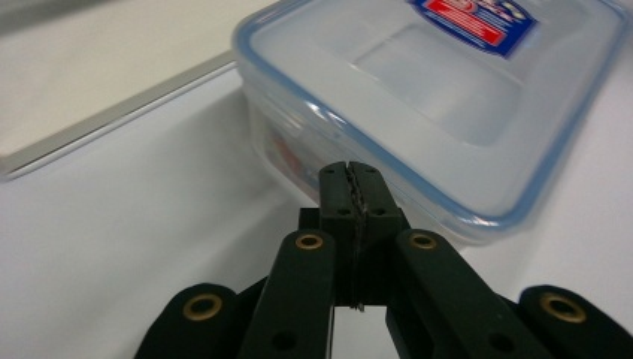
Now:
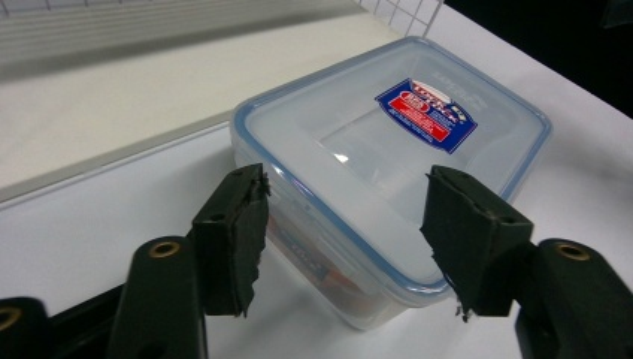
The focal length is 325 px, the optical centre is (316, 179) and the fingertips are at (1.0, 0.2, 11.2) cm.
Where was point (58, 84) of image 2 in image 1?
[61, 31]
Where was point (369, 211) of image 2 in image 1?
[415, 136]
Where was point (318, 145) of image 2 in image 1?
[351, 68]
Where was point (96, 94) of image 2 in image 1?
[101, 39]
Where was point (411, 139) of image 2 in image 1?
[458, 46]
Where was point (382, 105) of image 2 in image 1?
[416, 8]
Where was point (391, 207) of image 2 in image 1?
[441, 128]
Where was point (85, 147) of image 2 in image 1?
[103, 95]
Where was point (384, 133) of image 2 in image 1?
[424, 41]
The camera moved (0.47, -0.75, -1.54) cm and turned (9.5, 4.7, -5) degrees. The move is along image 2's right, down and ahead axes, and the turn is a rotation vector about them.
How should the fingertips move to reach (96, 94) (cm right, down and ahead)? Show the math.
Match in image 1: (101, 39)
Lens distortion: small
With the camera's turn undone = (101, 39) rotated by (-9.5, -4.7, 5) degrees = (86, 74)
Parallax in y = 74 - 94 = -20 px
Pixels from centre = 74 - 179 = -105 px
Depth = (focal length × move down - pixels from centre × move ahead) / parallax = (325 × (-0.75) - (-105) × (-1.54)) / (-20) = (-243.75 - 161.7) / (-20) = -405.45 / (-20) = 20.3 cm
Right of the camera ≈ -13.9 cm
Down from the camera ≈ -5.4 cm
From the fingertips = (right, down, depth) - fingertips = (-13.9, -5.4, 20.3) - (1.0, 0.2, 11.2) = (-14.9, -5.6, 9.1) cm
Between the fingers? no
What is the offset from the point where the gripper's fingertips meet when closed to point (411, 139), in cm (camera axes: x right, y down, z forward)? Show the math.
Match in image 1: (458, 46)
Lens distortion: small
With the camera's turn undone = (458, 46) rotated by (-9.5, -4.7, 5) degrees = (429, 119)
Parallax in y = 119 - 139 = -20 px
Pixels from centre = 119 - 179 = -60 px
Depth = (focal length × move down - pixels from centre × move ahead) / parallax = (325 × (-0.75) - (-60) × (-1.54)) / (-20) = (-243.75 - 92.4) / (-20) = -336.15 / (-20) = 16.8 cm
Right of the camera = (x - centre x) × depth / focal length = (411 - 316) × 16.8 / 325 = 4.9 cm
Down from the camera = (y - centre y) × depth / focal length = (139 - 179) × 16.8 / 325 = -2.1 cm
From the fingertips = (right, down, depth) - fingertips = (4.9, -2.1, 16.8) - (1.0, 0.2, 11.2) = (3.9, -2.3, 5.6) cm
Between the fingers? no
